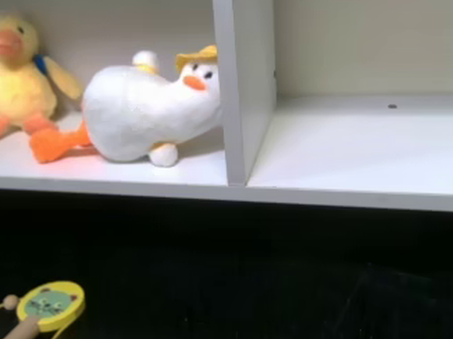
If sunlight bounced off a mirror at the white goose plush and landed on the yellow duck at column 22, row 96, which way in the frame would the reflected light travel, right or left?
left

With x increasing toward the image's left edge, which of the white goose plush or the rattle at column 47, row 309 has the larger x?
the rattle

